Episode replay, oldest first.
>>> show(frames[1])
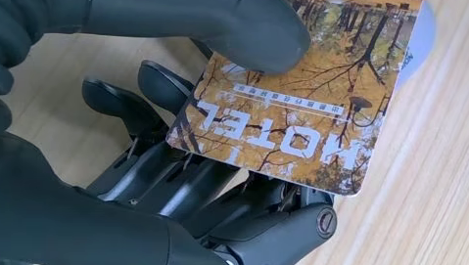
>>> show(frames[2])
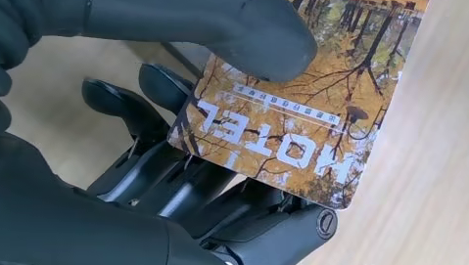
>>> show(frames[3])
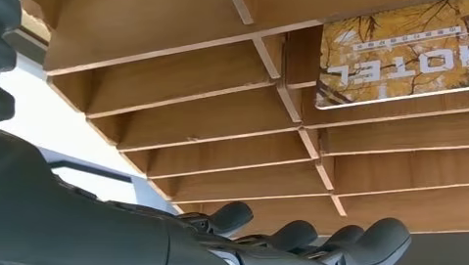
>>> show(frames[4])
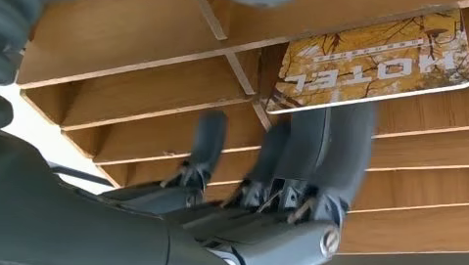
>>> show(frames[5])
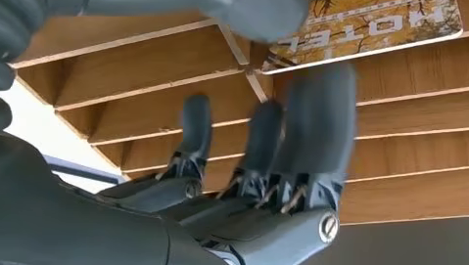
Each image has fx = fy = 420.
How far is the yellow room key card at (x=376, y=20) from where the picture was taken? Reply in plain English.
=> The depth is 11.5 centimetres.
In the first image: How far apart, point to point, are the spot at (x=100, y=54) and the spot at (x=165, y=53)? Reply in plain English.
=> roughly 2.6 centimetres
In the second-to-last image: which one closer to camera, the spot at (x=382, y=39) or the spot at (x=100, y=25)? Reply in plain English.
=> I'd say the spot at (x=382, y=39).
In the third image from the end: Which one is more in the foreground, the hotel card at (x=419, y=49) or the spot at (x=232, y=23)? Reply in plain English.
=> Should be the hotel card at (x=419, y=49).
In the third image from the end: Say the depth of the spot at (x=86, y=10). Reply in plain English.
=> 19.4 centimetres.
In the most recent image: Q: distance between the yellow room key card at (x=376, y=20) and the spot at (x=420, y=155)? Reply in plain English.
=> I'd say 9.6 centimetres.
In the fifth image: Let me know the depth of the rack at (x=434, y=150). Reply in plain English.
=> About 18.5 centimetres from the camera.
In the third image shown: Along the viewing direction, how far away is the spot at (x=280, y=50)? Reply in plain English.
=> The depth is 16.6 centimetres.
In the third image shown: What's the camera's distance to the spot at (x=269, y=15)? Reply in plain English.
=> The spot at (x=269, y=15) sits about 14.5 centimetres away.
